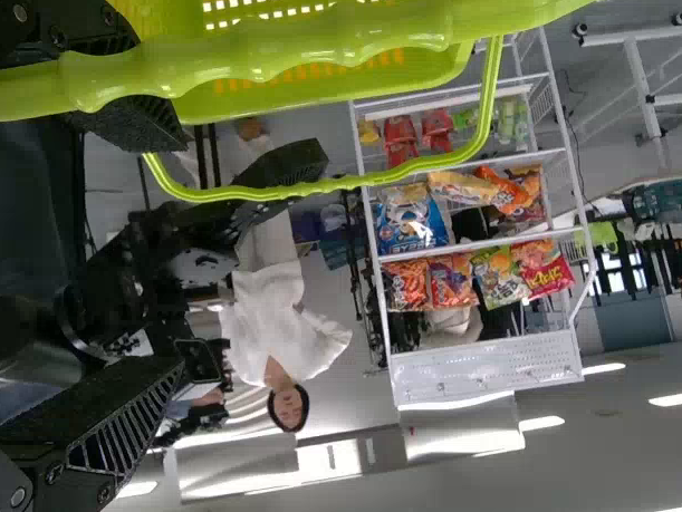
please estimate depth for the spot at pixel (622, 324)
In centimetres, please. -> ~863.2 cm.
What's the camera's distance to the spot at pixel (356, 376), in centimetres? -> ~409.3 cm.
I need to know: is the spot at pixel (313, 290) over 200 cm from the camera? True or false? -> True.
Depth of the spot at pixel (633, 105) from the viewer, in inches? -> ~99.5 in.
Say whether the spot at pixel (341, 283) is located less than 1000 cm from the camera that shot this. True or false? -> True.
